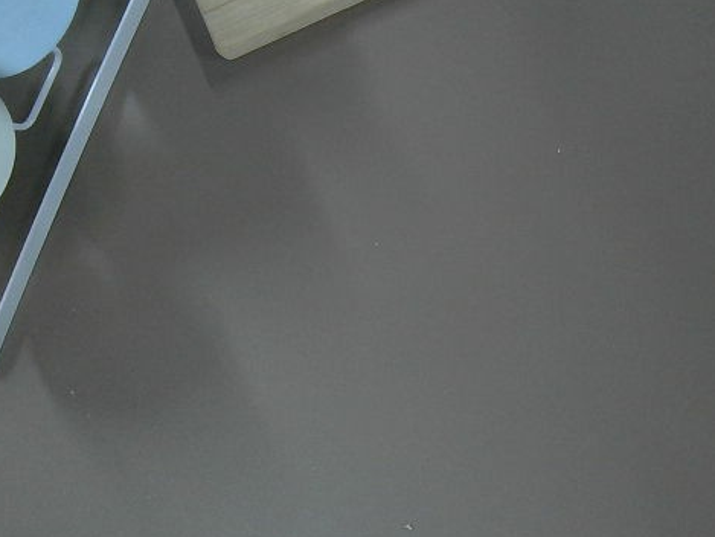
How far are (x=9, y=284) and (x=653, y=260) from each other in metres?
0.321

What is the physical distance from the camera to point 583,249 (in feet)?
1.116

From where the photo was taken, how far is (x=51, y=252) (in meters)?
0.376

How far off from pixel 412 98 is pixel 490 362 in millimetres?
136

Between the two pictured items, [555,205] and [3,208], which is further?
[3,208]

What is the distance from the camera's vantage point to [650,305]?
0.337 m

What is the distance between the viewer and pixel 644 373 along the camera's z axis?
13.32 inches

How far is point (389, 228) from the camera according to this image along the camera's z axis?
352 millimetres

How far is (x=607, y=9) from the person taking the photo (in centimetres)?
33.5

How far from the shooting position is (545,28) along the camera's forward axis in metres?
0.339

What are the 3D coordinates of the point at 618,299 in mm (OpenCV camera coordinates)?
(127, 15, 339)

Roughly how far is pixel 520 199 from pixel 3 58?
0.229m

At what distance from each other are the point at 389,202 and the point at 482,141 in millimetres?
55

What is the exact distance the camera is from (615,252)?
0.338m

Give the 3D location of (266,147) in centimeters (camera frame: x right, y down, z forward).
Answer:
(-4.6, -6.1, 35.9)

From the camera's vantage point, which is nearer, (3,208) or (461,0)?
(461,0)

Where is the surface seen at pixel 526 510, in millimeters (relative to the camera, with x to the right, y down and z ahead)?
(84, 120, 348)

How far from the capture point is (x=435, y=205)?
1.145ft

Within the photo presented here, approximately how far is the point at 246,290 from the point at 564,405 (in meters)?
0.169

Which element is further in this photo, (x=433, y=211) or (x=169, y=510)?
(x=169, y=510)

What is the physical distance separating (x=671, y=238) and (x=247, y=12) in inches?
9.06
